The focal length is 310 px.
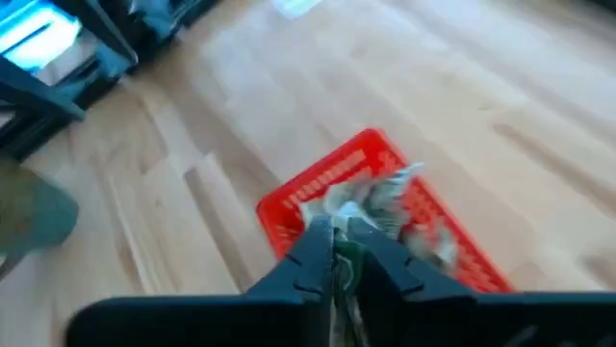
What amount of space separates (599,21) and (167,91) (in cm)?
46.0

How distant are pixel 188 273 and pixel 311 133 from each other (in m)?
0.180

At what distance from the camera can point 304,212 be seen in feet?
0.798

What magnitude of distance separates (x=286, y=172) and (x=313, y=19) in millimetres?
199

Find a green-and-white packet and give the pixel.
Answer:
[344,265]

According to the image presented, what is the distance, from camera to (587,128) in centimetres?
24.2

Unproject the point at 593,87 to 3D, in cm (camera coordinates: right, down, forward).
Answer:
(22.9, -7.1, 25.2)

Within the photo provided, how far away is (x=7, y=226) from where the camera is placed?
1.013 feet

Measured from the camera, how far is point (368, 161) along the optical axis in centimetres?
24.8

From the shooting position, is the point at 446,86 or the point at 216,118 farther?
the point at 216,118

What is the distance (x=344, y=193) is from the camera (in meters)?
0.233

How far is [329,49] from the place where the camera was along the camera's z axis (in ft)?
1.151

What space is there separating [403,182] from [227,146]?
0.661 feet

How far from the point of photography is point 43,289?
34.2 centimetres

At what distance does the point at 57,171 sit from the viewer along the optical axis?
413 millimetres

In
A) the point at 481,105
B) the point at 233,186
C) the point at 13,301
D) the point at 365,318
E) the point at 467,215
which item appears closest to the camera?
the point at 365,318

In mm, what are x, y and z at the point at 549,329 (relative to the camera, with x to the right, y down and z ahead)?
(28, 18, 37)

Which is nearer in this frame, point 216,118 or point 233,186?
point 233,186
